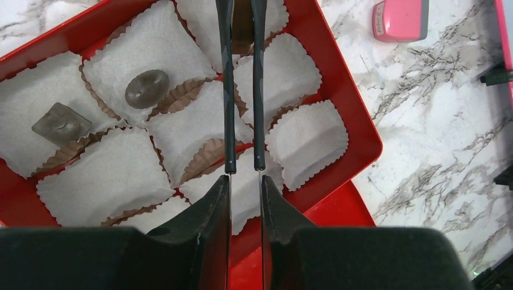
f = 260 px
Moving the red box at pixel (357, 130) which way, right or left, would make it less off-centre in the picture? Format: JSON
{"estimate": "left"}
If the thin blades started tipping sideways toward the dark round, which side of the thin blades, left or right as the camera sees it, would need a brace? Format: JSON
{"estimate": "left"}
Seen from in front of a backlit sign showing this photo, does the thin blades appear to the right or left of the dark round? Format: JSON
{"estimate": "right"}
